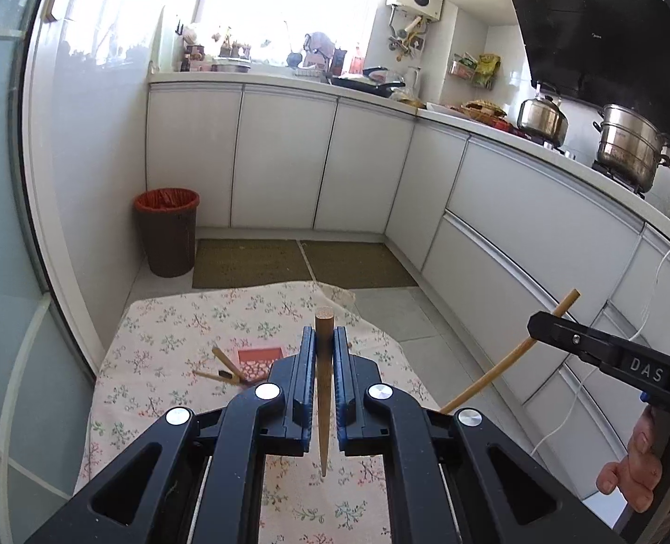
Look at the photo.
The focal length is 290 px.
Query: Is the red liner near (167, 201) or is the wooden chopstick near (324, 381) the farther one from the camera? Format: JSON
Result: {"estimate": "red liner"}
Query: Now find how far the red liner near (167, 201) is from the red patterned holder near (259, 362). In centimetres, please. Format: JSON
Result: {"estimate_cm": 92.6}
Query: Depth estimate for the red patterned holder near (259, 362), please. In centimetres, please. Format: JSON
Result: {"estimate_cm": 41.1}
Query: For this image, determine the depth of the floral-cloth table near (176, 328). In centimetres, please. Format: JSON
Result: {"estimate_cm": 50.9}
Query: Give me the depth of the spot at (461, 93). In centimetres, please. Format: JSON
Result: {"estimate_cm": 136.0}
